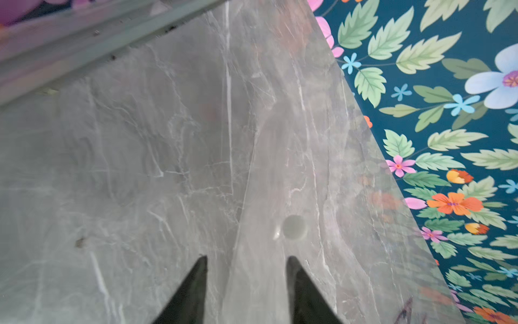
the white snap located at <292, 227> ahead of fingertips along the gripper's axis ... 4.3 inches
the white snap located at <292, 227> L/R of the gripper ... right
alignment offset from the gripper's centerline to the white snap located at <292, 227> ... 2.1 inches right and 3.3 inches down
